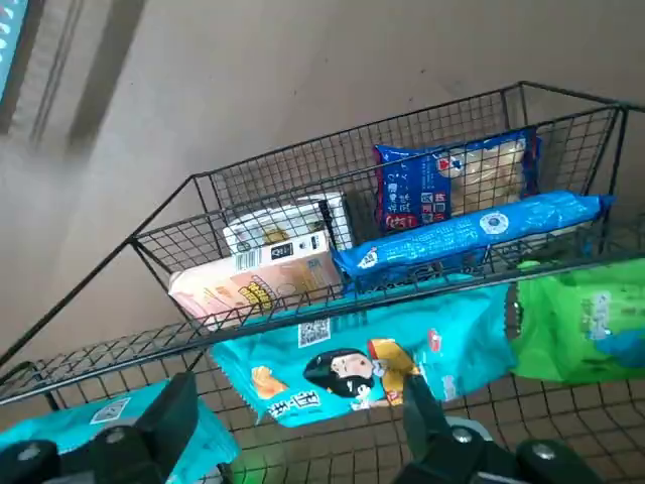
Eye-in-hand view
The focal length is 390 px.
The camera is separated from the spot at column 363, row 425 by 587 mm.
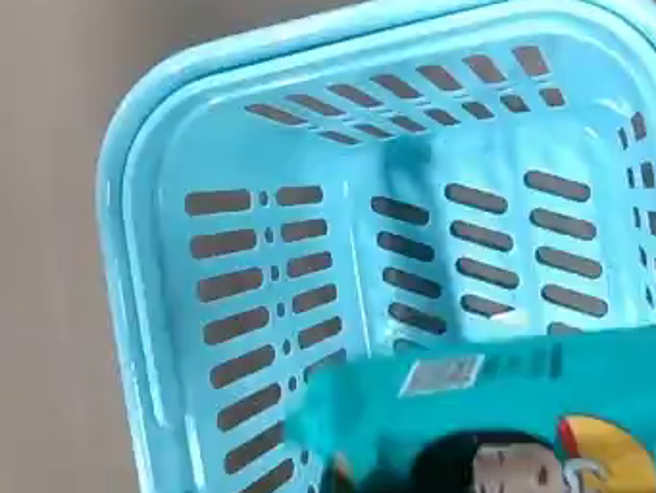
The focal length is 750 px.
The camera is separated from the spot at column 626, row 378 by 120 mm.
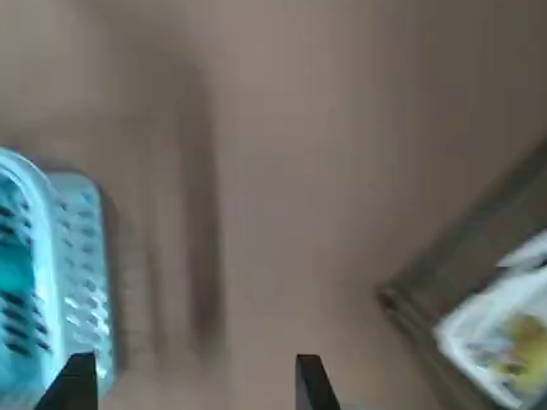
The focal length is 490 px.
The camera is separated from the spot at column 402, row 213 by 541 mm.
